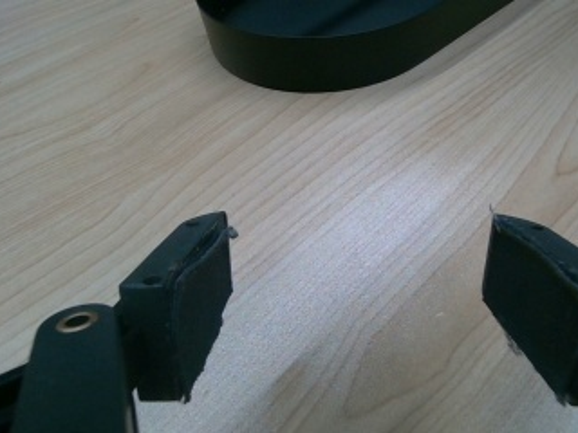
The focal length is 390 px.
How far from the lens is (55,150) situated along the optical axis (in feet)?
0.682

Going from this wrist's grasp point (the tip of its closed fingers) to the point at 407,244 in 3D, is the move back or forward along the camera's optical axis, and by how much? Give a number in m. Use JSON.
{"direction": "forward", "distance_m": 0.033}

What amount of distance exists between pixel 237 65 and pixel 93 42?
12.2cm

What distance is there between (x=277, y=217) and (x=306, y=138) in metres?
0.048

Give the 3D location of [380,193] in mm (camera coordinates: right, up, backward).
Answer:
(38, 9, -161)

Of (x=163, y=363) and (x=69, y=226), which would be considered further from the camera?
(x=69, y=226)

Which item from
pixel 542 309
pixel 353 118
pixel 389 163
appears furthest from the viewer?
pixel 353 118

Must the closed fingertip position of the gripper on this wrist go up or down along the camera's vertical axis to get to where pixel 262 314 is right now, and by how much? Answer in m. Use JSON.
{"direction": "down", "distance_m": 0.026}

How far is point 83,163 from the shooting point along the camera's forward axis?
199 mm

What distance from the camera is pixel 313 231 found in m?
0.155

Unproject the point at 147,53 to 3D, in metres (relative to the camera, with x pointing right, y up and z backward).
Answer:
(-0.090, 0.104, -0.257)

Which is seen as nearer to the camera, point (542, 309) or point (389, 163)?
point (542, 309)

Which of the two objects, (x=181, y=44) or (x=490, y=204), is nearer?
(x=490, y=204)

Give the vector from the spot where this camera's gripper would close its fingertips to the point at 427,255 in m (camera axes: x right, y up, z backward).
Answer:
(0.032, -0.007, -0.029)

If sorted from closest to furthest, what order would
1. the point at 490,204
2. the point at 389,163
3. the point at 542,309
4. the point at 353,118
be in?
the point at 542,309, the point at 490,204, the point at 389,163, the point at 353,118

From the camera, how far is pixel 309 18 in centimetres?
25.1

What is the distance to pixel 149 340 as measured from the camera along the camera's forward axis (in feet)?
0.234

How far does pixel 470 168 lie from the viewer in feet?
0.533

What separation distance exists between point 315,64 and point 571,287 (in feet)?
0.535

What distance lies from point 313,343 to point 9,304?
116 mm

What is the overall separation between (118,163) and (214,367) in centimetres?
11.6

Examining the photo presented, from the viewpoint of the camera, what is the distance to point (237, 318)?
138 mm

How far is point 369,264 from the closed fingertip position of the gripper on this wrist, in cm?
3.3

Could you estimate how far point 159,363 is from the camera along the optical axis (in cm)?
7.2

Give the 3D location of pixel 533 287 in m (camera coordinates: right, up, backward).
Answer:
(0.049, -0.014, -0.075)

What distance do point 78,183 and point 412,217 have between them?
153 mm

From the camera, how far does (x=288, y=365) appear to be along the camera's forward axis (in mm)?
125
